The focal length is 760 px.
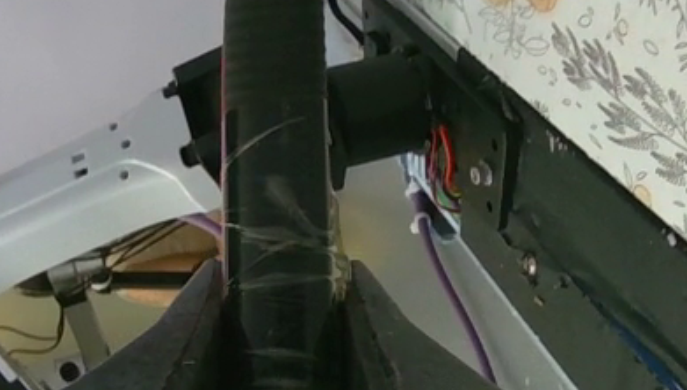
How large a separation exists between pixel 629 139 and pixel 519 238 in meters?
0.11

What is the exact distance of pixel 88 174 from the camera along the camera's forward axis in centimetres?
40.9

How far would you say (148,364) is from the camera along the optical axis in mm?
89

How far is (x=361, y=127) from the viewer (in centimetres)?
44.2

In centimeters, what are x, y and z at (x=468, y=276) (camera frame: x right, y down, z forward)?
(7.9, 5.2, 49.6)

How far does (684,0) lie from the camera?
0.26m

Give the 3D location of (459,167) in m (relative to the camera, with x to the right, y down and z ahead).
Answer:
(0.066, -0.016, 0.448)

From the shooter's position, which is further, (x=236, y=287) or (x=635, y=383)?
(x=635, y=383)

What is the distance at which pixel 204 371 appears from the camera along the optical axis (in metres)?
0.09

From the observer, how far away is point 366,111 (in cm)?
44.1

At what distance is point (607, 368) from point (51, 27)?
55.5cm

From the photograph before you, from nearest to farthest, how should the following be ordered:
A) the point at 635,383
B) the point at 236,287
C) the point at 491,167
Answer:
the point at 236,287, the point at 635,383, the point at 491,167

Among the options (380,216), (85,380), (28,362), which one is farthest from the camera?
(28,362)

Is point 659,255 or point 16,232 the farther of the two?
point 16,232

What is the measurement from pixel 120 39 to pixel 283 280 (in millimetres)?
651

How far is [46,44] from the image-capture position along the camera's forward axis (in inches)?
27.02

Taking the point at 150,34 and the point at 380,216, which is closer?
the point at 380,216

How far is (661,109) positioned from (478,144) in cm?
13.9

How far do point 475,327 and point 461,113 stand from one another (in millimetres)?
156

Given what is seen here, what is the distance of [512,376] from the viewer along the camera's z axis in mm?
467

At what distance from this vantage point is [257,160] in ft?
0.38

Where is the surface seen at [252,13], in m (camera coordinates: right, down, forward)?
(-0.015, -0.029, 0.119)
